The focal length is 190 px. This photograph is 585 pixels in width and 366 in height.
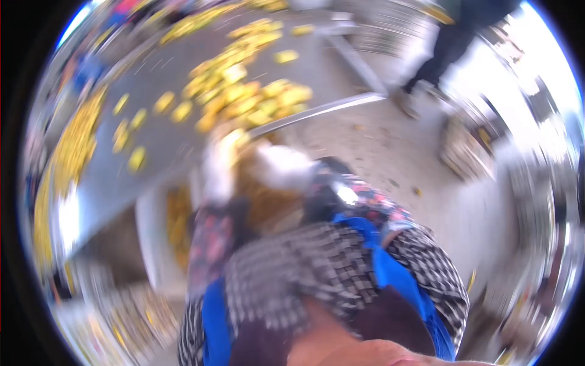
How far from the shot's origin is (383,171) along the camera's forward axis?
3.139 ft

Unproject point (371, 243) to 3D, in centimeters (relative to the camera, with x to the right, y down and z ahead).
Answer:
(10.0, 9.0, 27.6)

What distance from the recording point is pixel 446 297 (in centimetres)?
14.0

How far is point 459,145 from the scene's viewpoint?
2.883ft

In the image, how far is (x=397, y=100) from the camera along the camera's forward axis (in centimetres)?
101.7

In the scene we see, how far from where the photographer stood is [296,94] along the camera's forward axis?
50.5 cm

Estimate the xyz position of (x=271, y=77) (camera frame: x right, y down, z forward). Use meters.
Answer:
(-0.138, -0.402, 0.600)

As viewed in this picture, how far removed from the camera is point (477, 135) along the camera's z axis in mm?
806

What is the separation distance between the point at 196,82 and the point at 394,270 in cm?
75.4

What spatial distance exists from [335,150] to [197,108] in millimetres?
691

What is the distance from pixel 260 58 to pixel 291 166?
54.3cm

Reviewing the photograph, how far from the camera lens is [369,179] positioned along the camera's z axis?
95.1 cm

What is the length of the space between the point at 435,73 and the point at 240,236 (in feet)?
4.714

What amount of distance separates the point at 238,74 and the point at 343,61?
15.32 inches

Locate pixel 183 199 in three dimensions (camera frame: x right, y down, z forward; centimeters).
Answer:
(-62.7, 6.1, 78.1)

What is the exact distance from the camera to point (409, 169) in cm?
97.0

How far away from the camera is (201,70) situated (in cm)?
51.1

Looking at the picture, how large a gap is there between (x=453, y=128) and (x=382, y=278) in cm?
123.2
